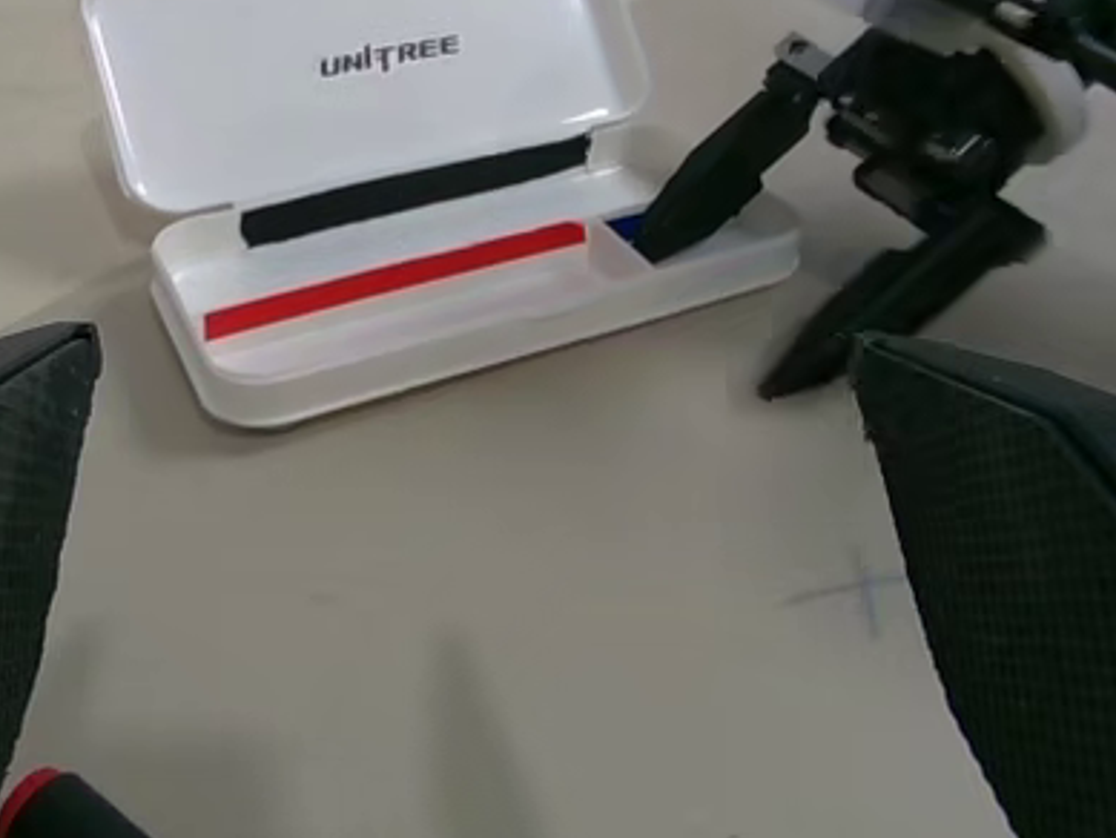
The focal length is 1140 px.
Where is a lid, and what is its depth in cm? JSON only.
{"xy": [342, 55], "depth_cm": 38.7}
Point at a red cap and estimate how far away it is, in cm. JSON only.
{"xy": [44, 779], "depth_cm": 21.5}
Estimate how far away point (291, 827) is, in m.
0.223
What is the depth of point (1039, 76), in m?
0.288
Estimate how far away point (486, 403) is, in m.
0.317
